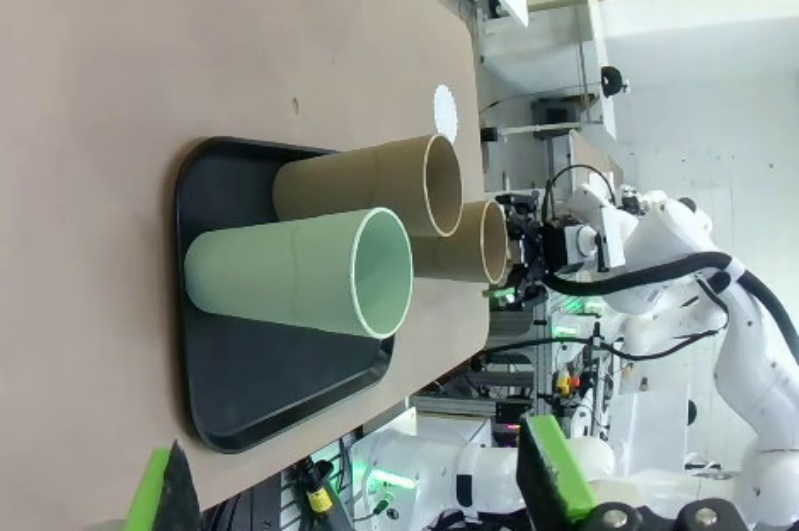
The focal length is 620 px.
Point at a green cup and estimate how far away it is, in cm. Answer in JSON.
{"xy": [297, 274], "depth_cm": 39.7}
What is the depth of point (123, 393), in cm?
40.8
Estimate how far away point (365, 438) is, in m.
0.976
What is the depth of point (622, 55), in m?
4.019
